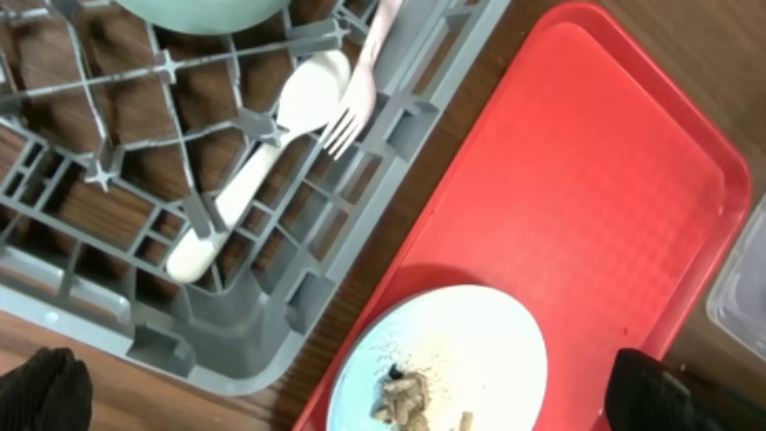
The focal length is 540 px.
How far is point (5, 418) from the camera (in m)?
0.073
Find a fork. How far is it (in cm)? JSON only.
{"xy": [353, 112], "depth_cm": 28.3}
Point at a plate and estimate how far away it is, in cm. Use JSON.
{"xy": [457, 335], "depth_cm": 40.3}
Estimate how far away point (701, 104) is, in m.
0.461
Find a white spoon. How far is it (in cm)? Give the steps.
Location: (317, 85)
Edge pixels: (186, 282), (341, 51)
Apparent size = sqrt((341 - 186)**2 + (282 - 51)**2) = 278 px
Physical size ~ 15.8 cm
Distance = focal length * physical size / apparent size = 540 * 15.8 / 278 = 30.7 cm
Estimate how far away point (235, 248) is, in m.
0.331
